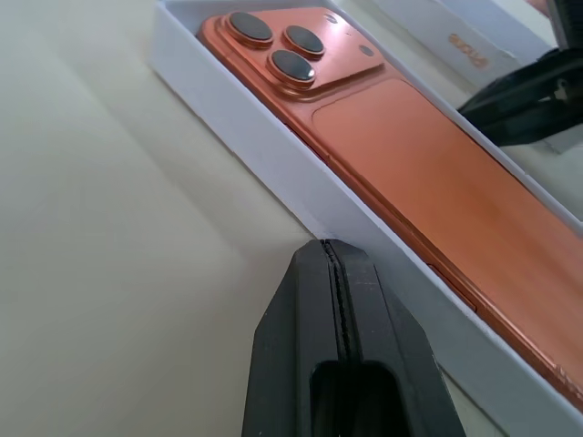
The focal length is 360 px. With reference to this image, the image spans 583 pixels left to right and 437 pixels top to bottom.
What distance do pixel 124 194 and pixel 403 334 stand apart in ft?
0.244

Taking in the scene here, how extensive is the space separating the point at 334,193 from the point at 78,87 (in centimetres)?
8.2

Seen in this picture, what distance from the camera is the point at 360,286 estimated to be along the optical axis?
6.9cm

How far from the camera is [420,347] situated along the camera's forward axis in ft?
0.199

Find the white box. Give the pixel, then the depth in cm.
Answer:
[273,155], 9.9 cm

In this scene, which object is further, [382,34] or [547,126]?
[382,34]

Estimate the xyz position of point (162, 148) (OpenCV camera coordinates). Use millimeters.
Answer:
(-38, -21, 105)

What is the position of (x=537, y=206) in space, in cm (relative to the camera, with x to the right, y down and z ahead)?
(9.2, -0.5, 13.3)

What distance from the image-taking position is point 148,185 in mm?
97

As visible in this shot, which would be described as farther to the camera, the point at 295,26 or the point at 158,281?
the point at 295,26

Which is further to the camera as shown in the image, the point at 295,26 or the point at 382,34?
the point at 382,34

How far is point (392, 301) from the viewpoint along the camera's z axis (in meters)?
0.067

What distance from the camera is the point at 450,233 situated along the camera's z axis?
101 mm

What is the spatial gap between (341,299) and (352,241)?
0.094ft

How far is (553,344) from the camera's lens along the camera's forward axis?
90 mm

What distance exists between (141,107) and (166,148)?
17mm

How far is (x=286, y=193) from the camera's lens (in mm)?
102

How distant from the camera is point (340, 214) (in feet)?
0.301
